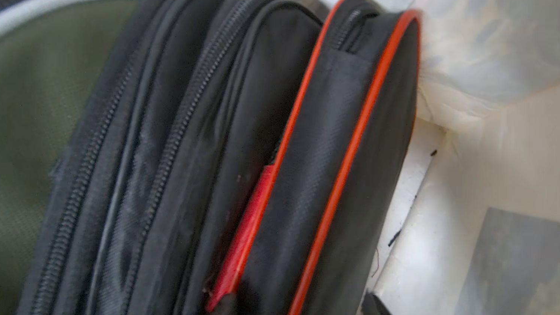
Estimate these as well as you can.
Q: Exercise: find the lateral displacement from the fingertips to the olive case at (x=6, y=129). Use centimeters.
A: Probably 10.2 cm to the left.
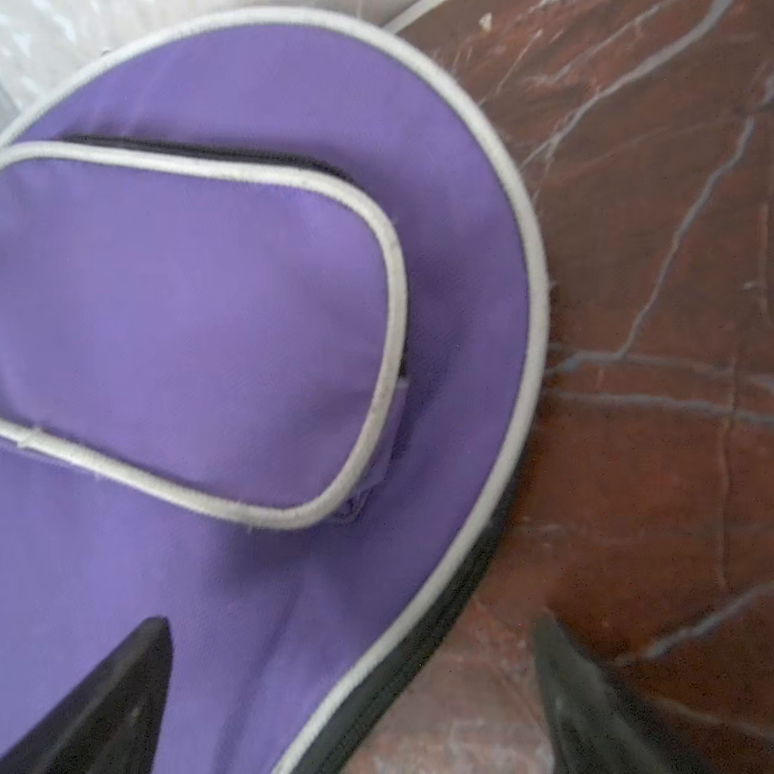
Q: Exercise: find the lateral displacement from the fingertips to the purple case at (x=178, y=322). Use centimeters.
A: Probably 4.4 cm to the left.
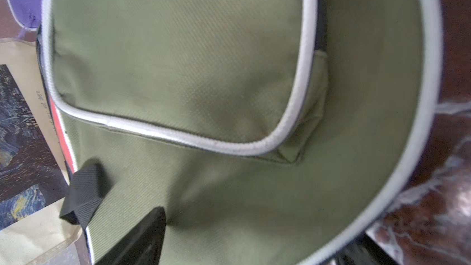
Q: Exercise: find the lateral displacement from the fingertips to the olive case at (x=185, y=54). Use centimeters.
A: Probably 2.5 cm to the left.
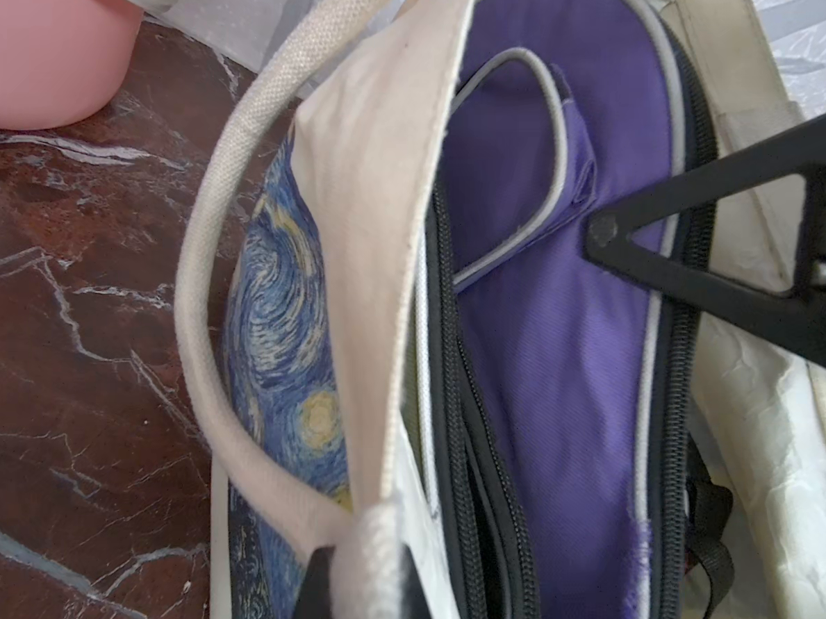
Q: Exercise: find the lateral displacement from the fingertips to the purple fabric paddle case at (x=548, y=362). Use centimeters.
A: Probably 7.0 cm to the right.
